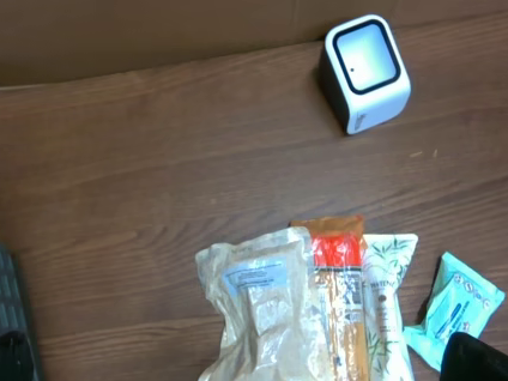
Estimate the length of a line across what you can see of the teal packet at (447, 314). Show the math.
Physical size ≈ 12.2 cm
Opposite edges: (419, 355), (476, 273)
Apparent size = √((476 − 419)² + (355 − 273)²) = 100 px
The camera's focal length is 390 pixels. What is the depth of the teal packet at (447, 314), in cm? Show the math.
Depth = focal length × physical size / apparent size = 390 × 12.2 / 100 = 47.6 cm
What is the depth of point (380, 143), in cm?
54.1
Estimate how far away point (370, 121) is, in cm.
53.0
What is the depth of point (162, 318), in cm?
49.4
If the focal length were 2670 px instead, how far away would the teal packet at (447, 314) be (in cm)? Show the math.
Depth = focal length × physical size / apparent size = 2670 × 12.2 / 100 = 325.7 cm
